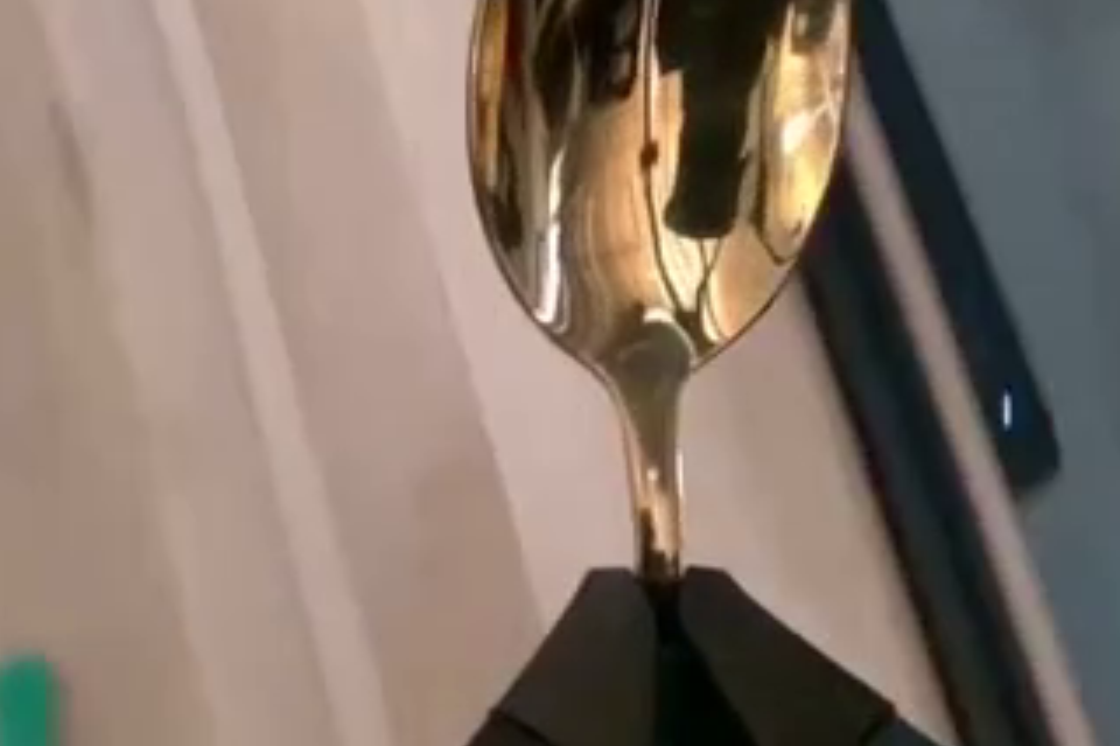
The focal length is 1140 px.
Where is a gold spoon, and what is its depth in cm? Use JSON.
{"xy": [663, 29], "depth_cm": 9.8}
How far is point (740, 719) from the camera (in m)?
0.076
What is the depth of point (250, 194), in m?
0.334
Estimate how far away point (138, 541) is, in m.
0.315
